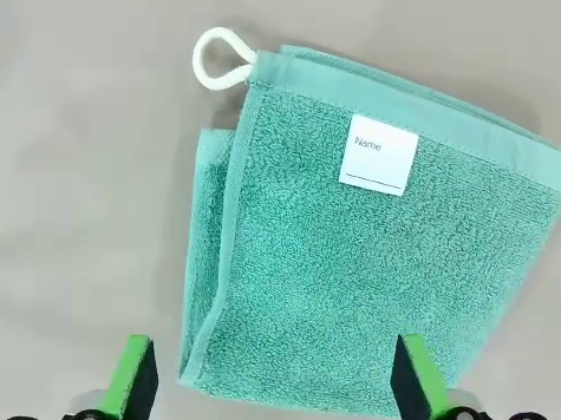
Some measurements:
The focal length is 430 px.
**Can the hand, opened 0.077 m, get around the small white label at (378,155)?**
Yes.

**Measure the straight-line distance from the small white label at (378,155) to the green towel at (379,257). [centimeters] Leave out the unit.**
5.1

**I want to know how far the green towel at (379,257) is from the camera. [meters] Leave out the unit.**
0.206

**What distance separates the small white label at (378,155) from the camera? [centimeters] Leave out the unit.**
18.8

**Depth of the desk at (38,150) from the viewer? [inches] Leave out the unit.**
8.8

